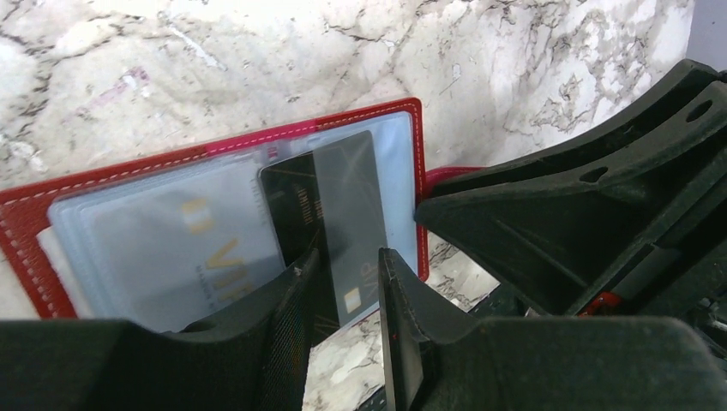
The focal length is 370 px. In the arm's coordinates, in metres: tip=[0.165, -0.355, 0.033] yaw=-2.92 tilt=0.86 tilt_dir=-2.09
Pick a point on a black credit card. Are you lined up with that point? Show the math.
Black credit card: pixel (336, 200)
Spot straight below the gripper: (330, 246)
Offset right in the image ≈ 0.004 m
Offset up in the image ≈ 0.020 m
Image right, in the arm's axes = (cos(yaw), sin(yaw)) = (cos(-2.92), sin(-2.92)) = (-0.976, -0.220)
Image up, in the arm's axes = (-sin(yaw), cos(yaw)) = (0.220, -0.976)
Move = offset right × image right + offset up × image up = 0.004 × (-0.976, -0.220) + 0.020 × (0.220, -0.976) = (0.000, -0.020) m
Goal = tip + move = (0.165, -0.355) + (0.000, -0.020) = (0.165, -0.375) m
Length of the move = √(0.000² + (-0.020)²) = 0.02000 m
Lined up (within 0.02 m)? 0.02000 ≥ 0.02, so no
